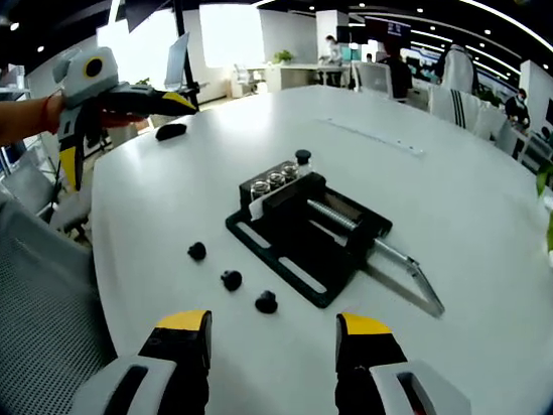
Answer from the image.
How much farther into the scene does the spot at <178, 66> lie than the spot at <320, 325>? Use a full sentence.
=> Depth-wise, the spot at <178, 66> exceeds the spot at <320, 325> by 52.6 cm.
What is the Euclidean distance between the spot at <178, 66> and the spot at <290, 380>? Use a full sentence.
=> The real-world distance between the spot at <178, 66> and the spot at <290, 380> is approximately 99.6 cm.
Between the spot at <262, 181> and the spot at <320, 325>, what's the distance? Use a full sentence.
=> Between the spot at <262, 181> and the spot at <320, 325>, the distance is 15.2 cm.
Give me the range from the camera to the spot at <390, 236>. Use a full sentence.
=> The camera is separated from the spot at <390, 236> by 22.3 cm.
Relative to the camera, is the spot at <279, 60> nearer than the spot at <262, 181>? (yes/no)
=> no
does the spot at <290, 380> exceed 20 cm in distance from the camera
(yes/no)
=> no
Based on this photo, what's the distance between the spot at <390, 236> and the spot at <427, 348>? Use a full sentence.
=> distance from the spot at <390, 236> to the spot at <427, 348> is roughly 13.5 cm
